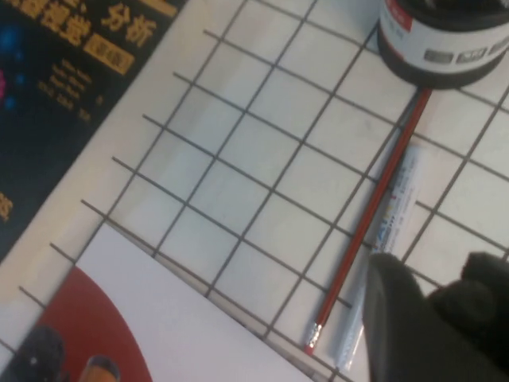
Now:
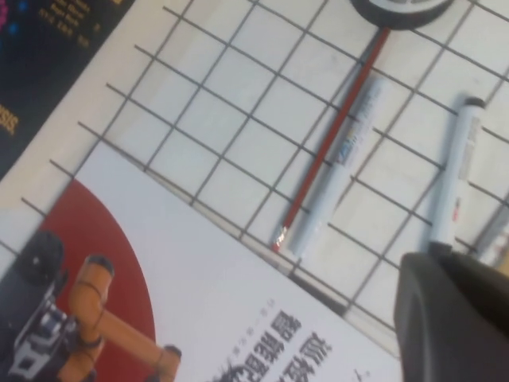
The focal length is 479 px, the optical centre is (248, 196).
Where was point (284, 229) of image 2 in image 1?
[318, 326]
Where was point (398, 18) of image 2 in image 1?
[441, 78]
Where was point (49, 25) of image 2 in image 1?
[48, 98]
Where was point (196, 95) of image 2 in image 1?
[210, 168]
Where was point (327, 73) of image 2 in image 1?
[360, 140]
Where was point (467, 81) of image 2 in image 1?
out of view
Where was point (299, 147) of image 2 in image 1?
[331, 226]
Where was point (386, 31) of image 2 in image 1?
[426, 92]
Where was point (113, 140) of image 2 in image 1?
[119, 220]
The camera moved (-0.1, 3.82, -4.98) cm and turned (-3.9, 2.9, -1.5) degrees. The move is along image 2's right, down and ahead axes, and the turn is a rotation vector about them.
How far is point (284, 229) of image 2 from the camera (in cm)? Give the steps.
Same point in image 1: (318, 326)
Lens distortion: small
With the camera's turn undone = (318, 326) rotated by (3.9, -2.9, 1.5) degrees = (290, 292)
Disparity in y = 292 − 229 = 63 px
Pixels from centre = 292 − 196 = 96 px
Depth = (focal length × move down − pixels from centre × move ahead) / disparity = (479 × 3.82 − 96 × (-4.98)) / 63 = (1829.78 − (-478.08)) / 63 = 2307.86 / 63 = 36.6 cm
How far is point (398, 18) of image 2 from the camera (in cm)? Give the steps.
Same point in image 1: (441, 78)
Lens distortion: small
With the camera's turn undone = (441, 78) rotated by (3.9, -2.9, 1.5) degrees = (420, 50)
Disparity in y = 50 − 18 = 32 px
Pixels from centre = 50 − 196 = -146 px
Depth = (focal length × move down − pixels from centre × move ahead) / disparity = (479 × 3.82 − (-146) × (-4.98)) / 32 = (1829.78 − 727.08) / 32 = 1102.7 / 32 = 34.5 cm
